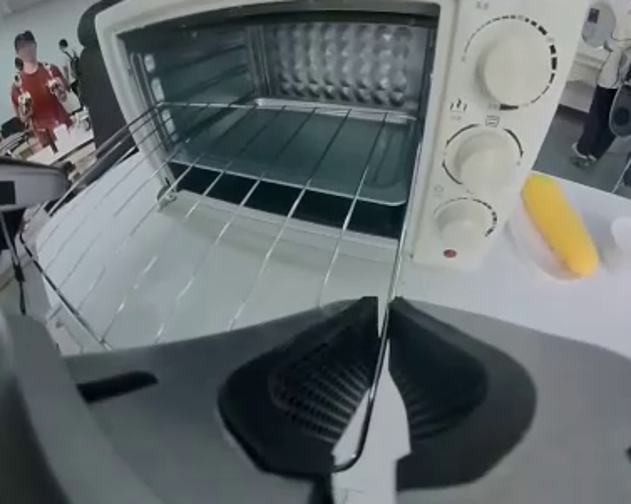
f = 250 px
Please estimate how far the small dish at (531, 241) lies from the oven at (506, 89). Give it in mm.
=> 251
Please report the distance between the lens and the rack at (230, 223). Give it in mm.
=> 305
How far do you reckon the rack at (230, 223) is from the point at (362, 337) in mm?
=> 243
